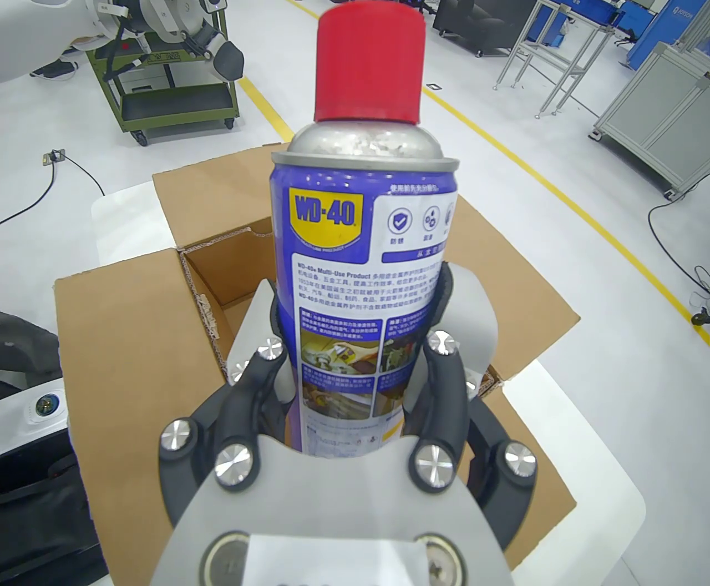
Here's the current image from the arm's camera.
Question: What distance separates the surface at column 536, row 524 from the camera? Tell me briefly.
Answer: That's 0.2 m.

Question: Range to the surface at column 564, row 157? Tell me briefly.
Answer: Around 2.1 m.

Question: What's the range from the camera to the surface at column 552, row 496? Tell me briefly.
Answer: It's 0.2 m away.

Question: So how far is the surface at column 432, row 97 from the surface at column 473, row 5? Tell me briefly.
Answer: That's roughly 1.7 m.

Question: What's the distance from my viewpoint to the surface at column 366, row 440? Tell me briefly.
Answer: Looks like 0.1 m.

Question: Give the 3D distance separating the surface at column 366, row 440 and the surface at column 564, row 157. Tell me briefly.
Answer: Somewhere around 3.0 m.

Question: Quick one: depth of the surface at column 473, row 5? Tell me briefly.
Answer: 2.7 m.

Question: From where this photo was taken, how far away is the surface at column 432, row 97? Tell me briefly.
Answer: It's 2.3 m away.

